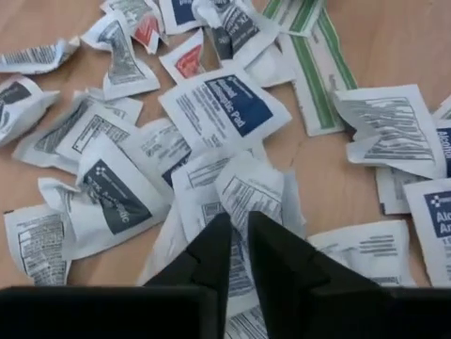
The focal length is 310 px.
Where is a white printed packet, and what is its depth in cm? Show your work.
Location: (34, 222)
Endpoints: (10, 251), (61, 243)
Size in pixels = sqrt((61 - 10)**2 + (251 - 243)**2) = 52 px
Real size ~ 2.5 cm
Distance from the camera = focal length * real size / size in pixels = 310 * 2.5 / 52 = 14.9 cm
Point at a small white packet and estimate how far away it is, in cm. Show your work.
Location: (180, 61)
Endpoints: (169, 73), (203, 49)
Size in pixels = sqrt((203 - 169)**2 + (73 - 49)**2) = 42 px
Real size ~ 2.4 cm
Distance from the camera = focal length * real size / size in pixels = 310 * 2.4 / 42 = 17.7 cm
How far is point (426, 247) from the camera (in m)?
0.13
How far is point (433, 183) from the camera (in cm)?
13.2
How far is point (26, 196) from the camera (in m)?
0.16
